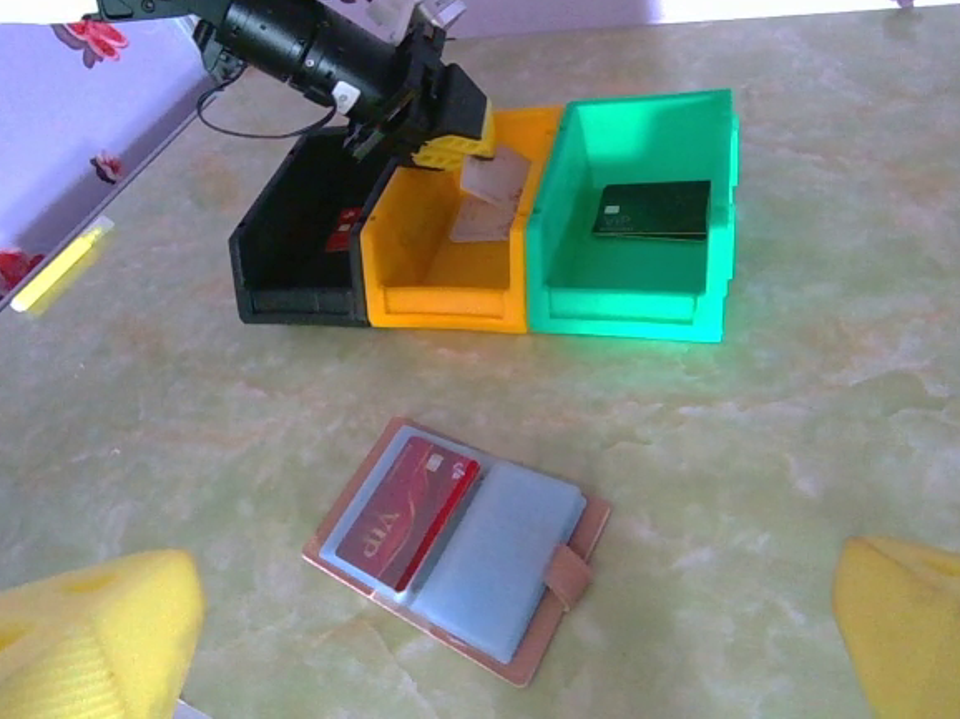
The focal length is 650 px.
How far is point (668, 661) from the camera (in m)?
0.307
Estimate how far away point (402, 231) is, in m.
0.487
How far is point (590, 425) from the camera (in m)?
0.400
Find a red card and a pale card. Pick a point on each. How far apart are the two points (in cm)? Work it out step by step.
Red card: pixel (409, 503), depth ≈ 38.6 cm
Pale card: pixel (500, 178), depth ≈ 49.2 cm
Difference in the image plane ≈ 22.4 cm
Depth difference = 49.2 − 38.6 = 10.6 cm
Straight-line distance = √(difference in the image plane² + depth difference²) = √(22.4² + 10.6²) = 24.8 cm
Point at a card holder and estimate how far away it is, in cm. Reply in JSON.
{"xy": [459, 545], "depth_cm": 35.9}
